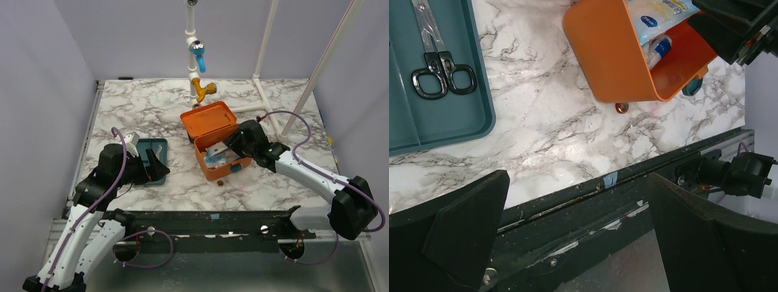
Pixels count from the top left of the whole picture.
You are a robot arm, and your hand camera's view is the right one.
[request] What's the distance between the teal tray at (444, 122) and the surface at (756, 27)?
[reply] A straight line from the teal tray at (444, 122) to the surface at (756, 27) would be 36.1 cm long.
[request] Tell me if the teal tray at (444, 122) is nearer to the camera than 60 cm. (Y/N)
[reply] Y
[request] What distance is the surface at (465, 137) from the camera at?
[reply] From the viewpoint of this photo, the surface at (465, 137) is 26.2 cm away.
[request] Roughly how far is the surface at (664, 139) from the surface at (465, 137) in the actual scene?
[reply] A string stretched from the surface at (664, 139) to the surface at (465, 137) would measure 38.1 cm.
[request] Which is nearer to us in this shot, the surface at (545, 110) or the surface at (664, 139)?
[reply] Looking at the surface at (545, 110) and the surface at (664, 139), what sits nearer the lens is the surface at (545, 110).
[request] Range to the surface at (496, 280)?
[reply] The surface at (496, 280) sits 31.4 cm from the camera.
